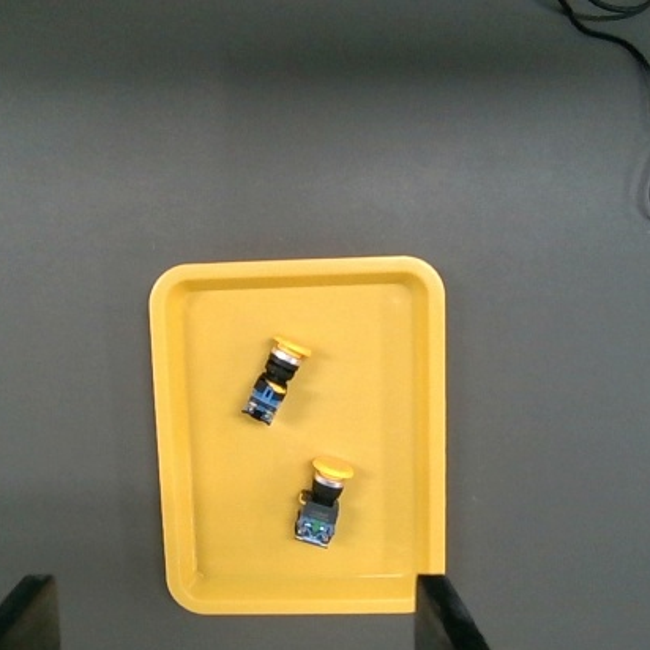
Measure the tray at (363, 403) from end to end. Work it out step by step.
True size ≈ 33.1 cm
Edges: (297, 261), (297, 612)
Size in pixels = 612 − 261 = 351 px
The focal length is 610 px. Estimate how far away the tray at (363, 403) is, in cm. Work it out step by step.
Distance from the camera = focal length × true size / size in pixels = 610 × 33.1 / 351 = 57.5 cm
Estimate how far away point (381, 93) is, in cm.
54.7
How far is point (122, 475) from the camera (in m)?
0.611
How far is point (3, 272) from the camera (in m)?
0.593
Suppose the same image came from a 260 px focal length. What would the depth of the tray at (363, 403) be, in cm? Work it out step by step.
Distance from the camera = focal length × true size / size in pixels = 260 × 33.1 / 351 = 24.5 cm
